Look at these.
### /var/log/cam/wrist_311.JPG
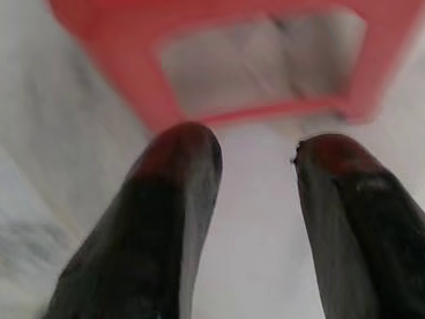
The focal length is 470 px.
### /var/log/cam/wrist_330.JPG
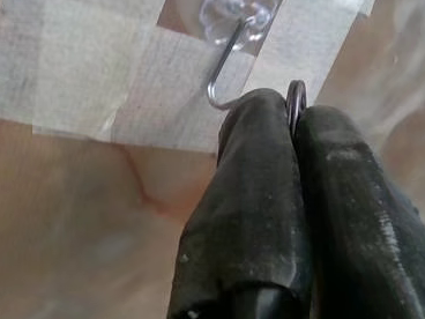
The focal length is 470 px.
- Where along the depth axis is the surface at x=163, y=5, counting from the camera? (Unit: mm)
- Looks like 109 mm.
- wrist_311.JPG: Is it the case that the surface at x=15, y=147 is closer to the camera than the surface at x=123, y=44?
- No
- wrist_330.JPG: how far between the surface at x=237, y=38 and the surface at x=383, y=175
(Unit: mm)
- It's about 69 mm.
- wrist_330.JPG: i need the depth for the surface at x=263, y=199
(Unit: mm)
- The depth is 61 mm.
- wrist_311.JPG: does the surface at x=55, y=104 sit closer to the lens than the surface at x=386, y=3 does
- No
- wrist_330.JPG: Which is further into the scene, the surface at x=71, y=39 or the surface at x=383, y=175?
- My answer is the surface at x=71, y=39.
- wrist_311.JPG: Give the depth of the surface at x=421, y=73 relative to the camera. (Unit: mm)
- Its depth is about 664 mm.
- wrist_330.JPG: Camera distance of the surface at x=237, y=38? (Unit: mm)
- Roughly 125 mm from the viewpoint.
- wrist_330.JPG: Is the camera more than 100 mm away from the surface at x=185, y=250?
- No
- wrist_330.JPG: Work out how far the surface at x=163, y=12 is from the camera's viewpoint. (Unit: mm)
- Roughly 111 mm.
